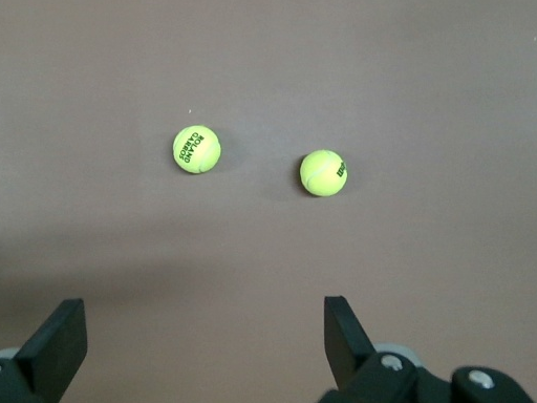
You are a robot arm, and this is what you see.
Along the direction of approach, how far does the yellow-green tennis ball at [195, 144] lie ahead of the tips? 41cm
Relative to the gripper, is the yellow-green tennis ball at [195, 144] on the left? Yes
